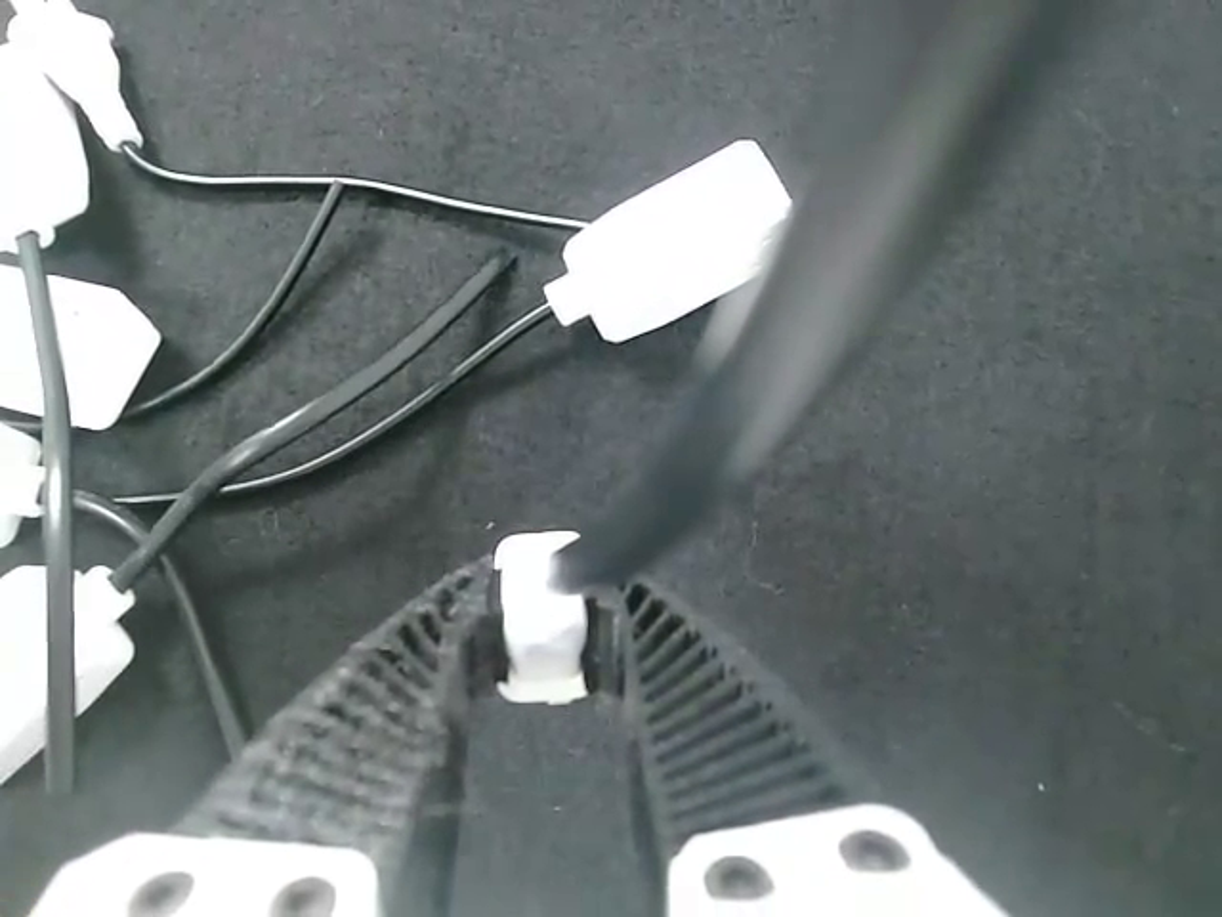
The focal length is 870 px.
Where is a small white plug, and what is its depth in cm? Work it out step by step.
Location: (69, 42)
Opposite edges: (61, 90), (113, 42)
Span in the image = √((113 − 61)² + (90 − 42)²) = 71 px
True span ≈ 1.7 cm
Depth = focal length × true span / span in the image = 870 × 1.7 / 71 = 20.8 cm
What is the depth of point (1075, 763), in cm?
17.9
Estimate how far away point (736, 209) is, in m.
0.18
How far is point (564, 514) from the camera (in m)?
0.20
